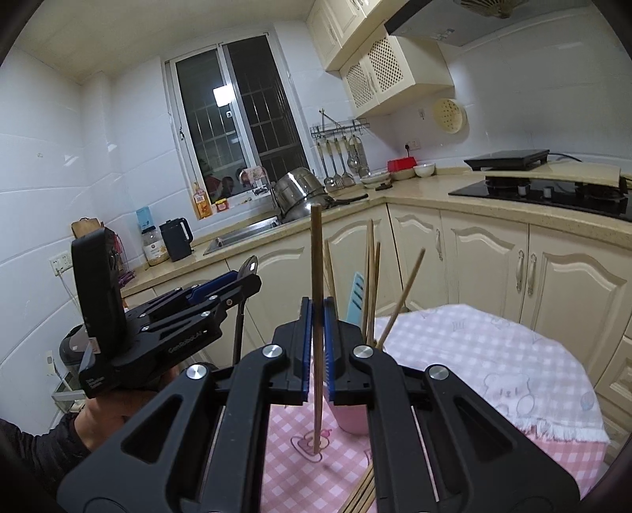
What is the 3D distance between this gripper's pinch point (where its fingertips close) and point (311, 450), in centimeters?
24.5

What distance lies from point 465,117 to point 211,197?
5.828 ft

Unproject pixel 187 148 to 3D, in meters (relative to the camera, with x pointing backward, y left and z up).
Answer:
(-1.517, 0.965, 0.698)

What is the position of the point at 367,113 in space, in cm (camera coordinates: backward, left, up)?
(-157.9, -35.6, 95.1)

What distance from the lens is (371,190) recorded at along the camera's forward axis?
5.200ft

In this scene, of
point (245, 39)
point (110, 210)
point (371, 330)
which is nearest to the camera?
point (371, 330)

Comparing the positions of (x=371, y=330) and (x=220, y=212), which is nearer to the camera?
(x=371, y=330)

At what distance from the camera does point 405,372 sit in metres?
0.073

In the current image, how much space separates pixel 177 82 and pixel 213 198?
40.76 inches

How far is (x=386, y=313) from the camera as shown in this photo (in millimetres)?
1445

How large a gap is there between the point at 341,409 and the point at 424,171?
5.415 feet

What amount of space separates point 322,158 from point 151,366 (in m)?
1.760

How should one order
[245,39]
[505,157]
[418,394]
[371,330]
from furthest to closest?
1. [245,39]
2. [505,157]
3. [371,330]
4. [418,394]

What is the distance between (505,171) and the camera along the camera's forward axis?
2.081 feet

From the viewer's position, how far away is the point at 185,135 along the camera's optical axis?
1.493 metres

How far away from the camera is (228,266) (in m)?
1.117

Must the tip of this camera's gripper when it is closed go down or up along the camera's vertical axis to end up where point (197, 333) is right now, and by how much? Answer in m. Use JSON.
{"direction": "down", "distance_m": 0.023}

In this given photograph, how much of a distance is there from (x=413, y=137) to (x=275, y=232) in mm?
1285

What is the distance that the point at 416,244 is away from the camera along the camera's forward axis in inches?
44.79

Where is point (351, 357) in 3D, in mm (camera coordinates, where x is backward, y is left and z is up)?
(-77, -11, -39)

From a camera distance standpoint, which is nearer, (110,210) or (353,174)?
(110,210)

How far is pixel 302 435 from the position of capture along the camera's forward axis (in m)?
0.251

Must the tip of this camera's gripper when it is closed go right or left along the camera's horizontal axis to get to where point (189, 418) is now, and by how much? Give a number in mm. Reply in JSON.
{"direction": "left", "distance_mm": 36}

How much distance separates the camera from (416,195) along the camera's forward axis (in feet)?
3.503

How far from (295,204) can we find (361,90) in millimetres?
965

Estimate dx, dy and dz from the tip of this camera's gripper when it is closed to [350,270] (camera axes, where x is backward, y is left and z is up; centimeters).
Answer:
(-116.8, -17.3, -11.2)

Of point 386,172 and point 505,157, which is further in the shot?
point 386,172
